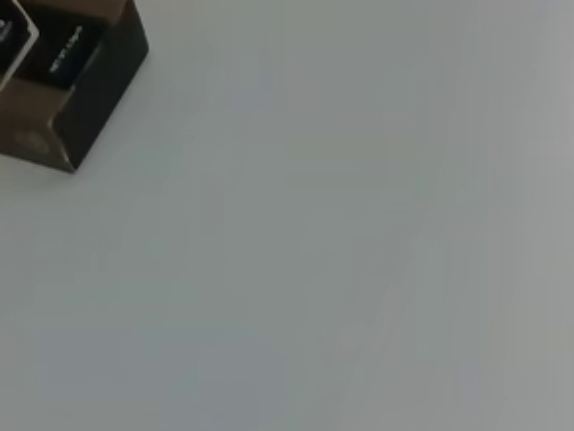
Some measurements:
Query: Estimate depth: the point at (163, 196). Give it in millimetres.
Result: That's 450 millimetres.
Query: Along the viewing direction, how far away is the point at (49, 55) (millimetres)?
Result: It's 445 millimetres away.
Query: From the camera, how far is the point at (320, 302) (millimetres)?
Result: The camera is 415 millimetres from the point at (320, 302).
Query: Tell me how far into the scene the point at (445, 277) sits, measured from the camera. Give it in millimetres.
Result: Its depth is about 417 millimetres.
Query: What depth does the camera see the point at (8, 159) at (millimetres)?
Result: 468 millimetres from the camera.
